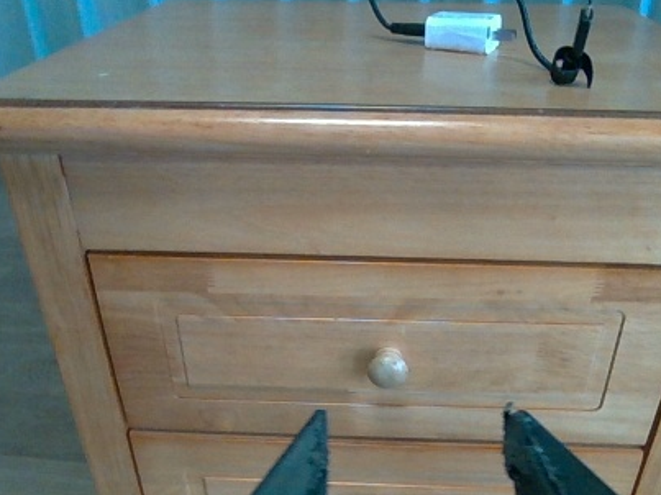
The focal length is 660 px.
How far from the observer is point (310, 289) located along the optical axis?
0.386 metres

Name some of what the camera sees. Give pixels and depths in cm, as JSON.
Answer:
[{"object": "round pale knob", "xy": [389, 364], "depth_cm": 39.3}, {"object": "wooden cabinet", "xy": [402, 125], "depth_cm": 32.4}, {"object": "small white plug", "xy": [463, 35], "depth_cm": 44.1}]

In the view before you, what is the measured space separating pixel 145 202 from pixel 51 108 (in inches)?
2.58

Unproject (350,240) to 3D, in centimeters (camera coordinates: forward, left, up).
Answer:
(36.8, -1.1, 0.4)

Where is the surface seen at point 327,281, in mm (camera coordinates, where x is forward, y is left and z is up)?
(383, 2, -20)

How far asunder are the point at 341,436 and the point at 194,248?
0.560 ft

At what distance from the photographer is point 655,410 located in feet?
1.363

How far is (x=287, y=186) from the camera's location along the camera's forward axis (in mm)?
353

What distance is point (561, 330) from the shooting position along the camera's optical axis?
0.390 meters

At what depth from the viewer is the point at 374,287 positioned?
38.3 centimetres

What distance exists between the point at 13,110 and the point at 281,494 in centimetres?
31.9

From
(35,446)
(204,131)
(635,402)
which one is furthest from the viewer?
(35,446)

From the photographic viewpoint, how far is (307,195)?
0.355 m

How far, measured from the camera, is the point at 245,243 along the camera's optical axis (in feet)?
1.228

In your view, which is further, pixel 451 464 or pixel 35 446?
pixel 35 446

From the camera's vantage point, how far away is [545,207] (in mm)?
350

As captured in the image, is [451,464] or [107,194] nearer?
[107,194]

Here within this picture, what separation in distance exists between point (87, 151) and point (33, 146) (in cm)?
2.7
